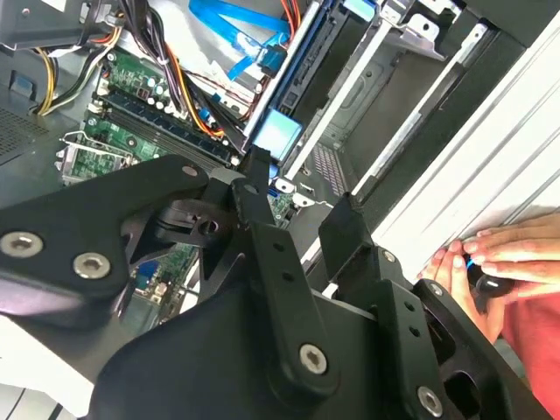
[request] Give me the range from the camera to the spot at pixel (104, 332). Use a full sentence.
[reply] Looking through the camera, the spot at pixel (104, 332) is about 2.6 in away.
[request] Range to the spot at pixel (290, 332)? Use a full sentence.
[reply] Seen from the camera, the spot at pixel (290, 332) lies at a depth of 2.7 in.
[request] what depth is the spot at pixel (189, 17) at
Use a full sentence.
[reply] The spot at pixel (189, 17) lies at roughly 12.9 in from the camera.
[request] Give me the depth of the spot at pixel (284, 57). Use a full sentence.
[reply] Relative to the camera, the spot at pixel (284, 57) sits at a depth of 8.2 in.
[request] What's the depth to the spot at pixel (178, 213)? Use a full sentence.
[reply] The scene depth at the spot at pixel (178, 213) is 4.0 in.
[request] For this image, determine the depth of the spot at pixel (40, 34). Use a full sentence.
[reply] Looking through the camera, the spot at pixel (40, 34) is about 8.9 in away.
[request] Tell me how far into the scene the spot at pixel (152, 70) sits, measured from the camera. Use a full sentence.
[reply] In camera coordinates, the spot at pixel (152, 70) has a depth of 13.2 in.
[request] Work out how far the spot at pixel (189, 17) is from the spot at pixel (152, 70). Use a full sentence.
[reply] The 3D distance between the spot at pixel (189, 17) and the spot at pixel (152, 70) comes to 2.4 in.
